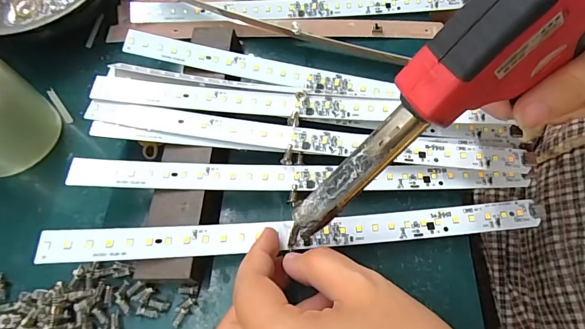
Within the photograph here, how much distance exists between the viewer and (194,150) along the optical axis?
26.1cm

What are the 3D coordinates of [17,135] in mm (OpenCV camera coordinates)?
(-179, -20, 280)

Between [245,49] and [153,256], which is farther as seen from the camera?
[245,49]

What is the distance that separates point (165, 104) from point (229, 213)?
8.5 centimetres

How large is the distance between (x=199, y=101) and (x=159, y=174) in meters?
0.055

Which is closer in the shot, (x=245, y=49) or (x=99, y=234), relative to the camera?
(x=99, y=234)

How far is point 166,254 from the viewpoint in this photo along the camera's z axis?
0.231 meters

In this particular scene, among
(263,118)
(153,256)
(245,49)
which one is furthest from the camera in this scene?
(245,49)

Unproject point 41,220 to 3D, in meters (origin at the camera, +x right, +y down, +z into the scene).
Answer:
(-0.159, 0.035, 0.274)

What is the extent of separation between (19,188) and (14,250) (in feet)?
0.144

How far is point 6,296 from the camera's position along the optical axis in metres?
0.255

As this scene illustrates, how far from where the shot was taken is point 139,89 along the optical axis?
0.893 ft

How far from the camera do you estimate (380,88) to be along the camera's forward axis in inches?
10.93

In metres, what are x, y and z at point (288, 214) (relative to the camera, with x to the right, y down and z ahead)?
(-0.001, 0.031, 0.251)

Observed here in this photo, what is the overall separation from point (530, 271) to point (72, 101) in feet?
1.246

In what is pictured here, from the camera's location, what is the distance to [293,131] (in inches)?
10.15

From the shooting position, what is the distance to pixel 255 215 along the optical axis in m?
0.257

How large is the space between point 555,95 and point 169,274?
0.724 ft

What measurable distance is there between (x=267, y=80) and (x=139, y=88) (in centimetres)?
8.5

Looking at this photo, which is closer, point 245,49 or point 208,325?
point 208,325

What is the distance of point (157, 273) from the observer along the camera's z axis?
9.04 inches

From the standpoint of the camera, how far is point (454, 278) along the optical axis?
225 mm

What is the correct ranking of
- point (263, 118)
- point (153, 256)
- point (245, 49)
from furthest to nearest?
point (245, 49), point (263, 118), point (153, 256)
